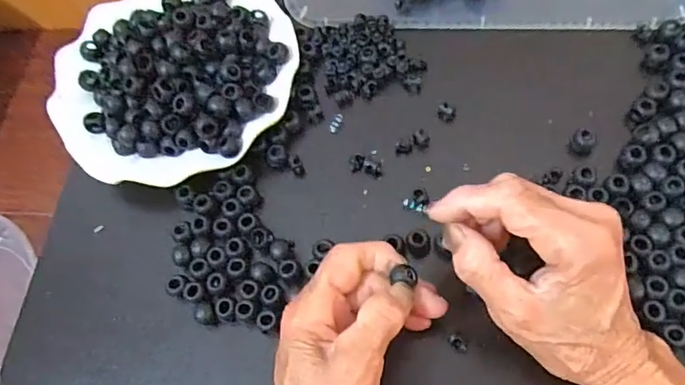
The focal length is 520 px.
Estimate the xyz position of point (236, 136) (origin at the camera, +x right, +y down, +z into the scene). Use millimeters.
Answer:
(-71, -36, 356)

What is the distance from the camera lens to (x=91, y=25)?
41.4 centimetres

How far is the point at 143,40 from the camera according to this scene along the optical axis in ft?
1.25

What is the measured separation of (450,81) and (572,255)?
7.53 inches

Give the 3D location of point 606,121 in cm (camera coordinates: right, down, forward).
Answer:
(18.2, -4.8, 35.9)

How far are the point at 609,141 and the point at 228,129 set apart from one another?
0.26m

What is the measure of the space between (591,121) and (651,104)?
0.04 m

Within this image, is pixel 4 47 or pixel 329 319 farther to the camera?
pixel 4 47

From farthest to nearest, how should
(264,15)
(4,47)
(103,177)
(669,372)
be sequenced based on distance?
(4,47) → (264,15) → (103,177) → (669,372)

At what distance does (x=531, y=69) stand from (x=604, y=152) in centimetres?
8.2

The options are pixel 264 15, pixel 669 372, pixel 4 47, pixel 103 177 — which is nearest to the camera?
pixel 669 372

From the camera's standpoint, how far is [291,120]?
1.237 ft

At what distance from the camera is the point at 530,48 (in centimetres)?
38.8

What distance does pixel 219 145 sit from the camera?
1.148ft

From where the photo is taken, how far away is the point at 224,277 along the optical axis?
32.9 cm

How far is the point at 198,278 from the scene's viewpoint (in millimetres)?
330

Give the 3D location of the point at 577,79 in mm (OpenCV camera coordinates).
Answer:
(169, -80, 376)

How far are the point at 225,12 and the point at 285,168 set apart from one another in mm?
128

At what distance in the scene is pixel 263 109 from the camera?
36.7 cm

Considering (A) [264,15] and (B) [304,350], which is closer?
(B) [304,350]

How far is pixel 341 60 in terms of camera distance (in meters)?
0.40

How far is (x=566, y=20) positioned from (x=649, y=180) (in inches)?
5.51

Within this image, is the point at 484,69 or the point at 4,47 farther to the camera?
the point at 4,47
